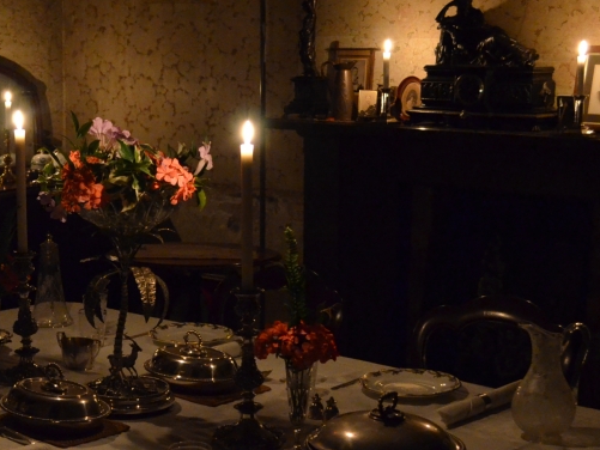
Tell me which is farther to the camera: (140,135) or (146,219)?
(140,135)

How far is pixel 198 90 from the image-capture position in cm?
506

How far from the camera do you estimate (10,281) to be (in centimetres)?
239

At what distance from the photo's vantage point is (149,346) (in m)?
2.76

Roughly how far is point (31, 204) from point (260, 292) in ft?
9.13

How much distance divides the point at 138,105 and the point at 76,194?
3.13 meters

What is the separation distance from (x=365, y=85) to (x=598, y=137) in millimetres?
1034

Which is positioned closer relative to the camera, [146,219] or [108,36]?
[146,219]

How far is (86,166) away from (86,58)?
3316 millimetres

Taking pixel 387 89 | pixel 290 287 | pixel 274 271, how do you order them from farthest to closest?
pixel 387 89 → pixel 274 271 → pixel 290 287

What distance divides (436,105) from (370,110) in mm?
348

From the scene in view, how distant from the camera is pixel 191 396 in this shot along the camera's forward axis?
7.78 feet

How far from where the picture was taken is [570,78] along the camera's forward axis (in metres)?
3.98

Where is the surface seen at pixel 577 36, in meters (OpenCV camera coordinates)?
(0.88, -0.60, 3.97)

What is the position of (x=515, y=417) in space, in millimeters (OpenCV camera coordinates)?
(384, 345, 2175)

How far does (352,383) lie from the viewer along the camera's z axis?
2528 mm

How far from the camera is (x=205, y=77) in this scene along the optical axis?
5.02m

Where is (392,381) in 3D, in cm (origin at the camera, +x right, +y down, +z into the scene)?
(19, 33, 252)

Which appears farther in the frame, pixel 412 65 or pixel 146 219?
pixel 412 65

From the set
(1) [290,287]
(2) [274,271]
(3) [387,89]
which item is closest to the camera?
(1) [290,287]

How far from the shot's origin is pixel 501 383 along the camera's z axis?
425cm

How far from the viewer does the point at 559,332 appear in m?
2.46

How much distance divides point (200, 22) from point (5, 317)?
2329 mm
